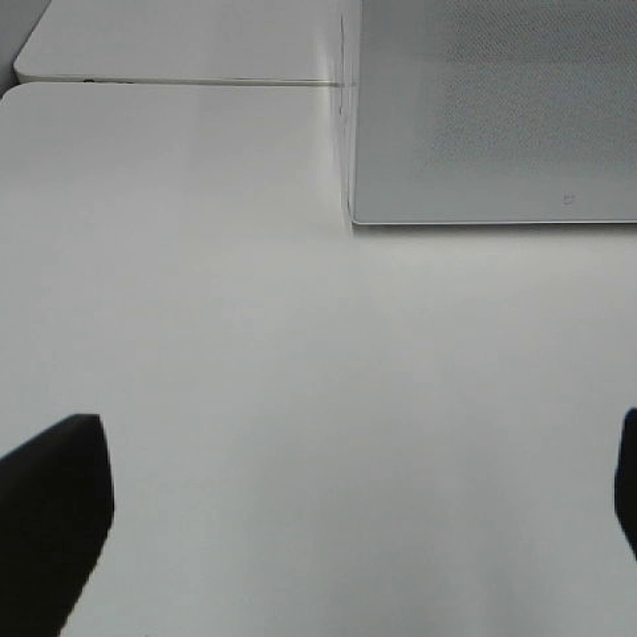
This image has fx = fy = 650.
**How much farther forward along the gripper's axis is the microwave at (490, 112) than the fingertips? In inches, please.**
~12.9 in

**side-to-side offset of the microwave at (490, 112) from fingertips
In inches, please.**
right: 3.2 in

